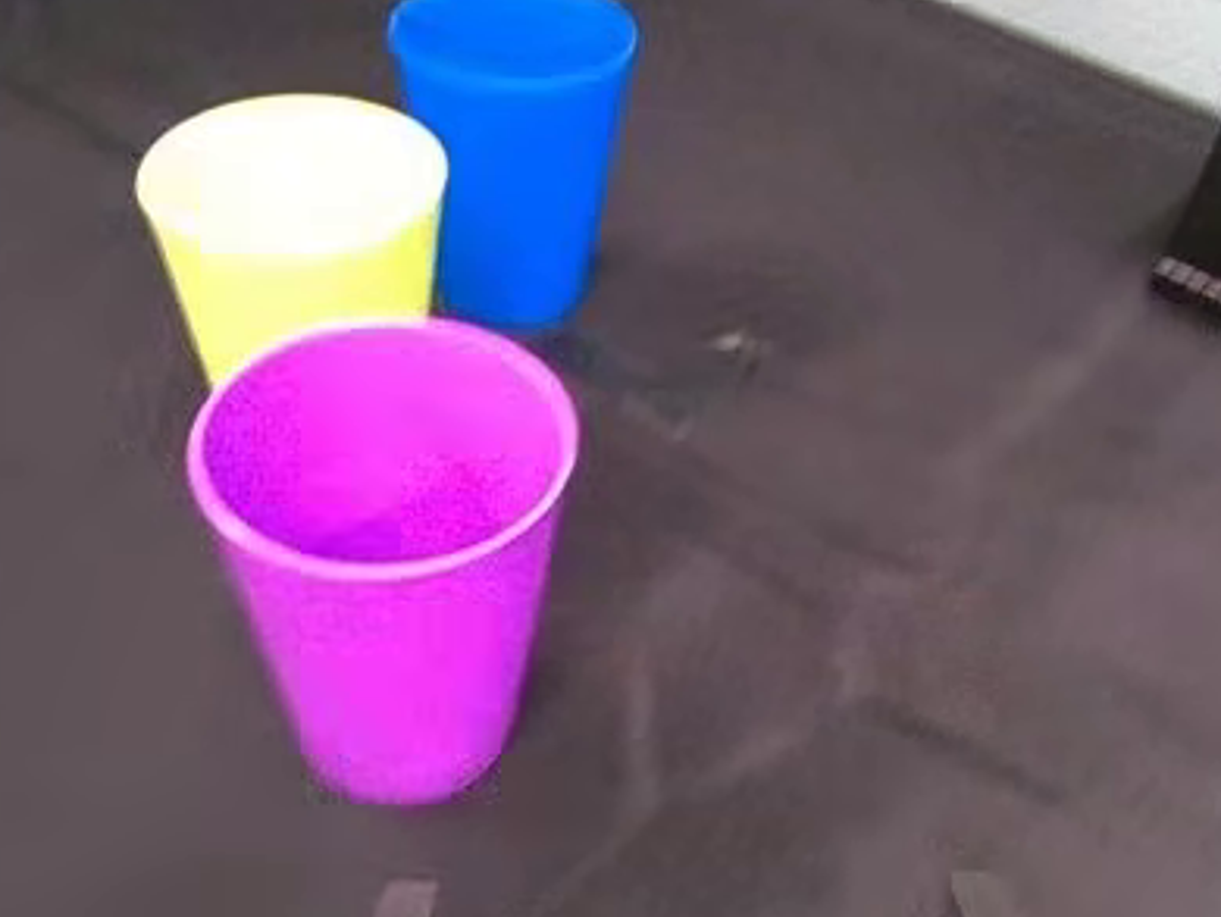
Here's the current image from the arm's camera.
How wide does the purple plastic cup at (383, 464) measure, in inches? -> 2.4
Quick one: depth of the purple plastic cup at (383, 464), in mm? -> 252
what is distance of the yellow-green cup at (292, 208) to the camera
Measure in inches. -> 11.4
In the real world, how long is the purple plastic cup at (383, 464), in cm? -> 9.1
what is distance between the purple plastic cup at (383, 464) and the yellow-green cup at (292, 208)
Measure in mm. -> 77
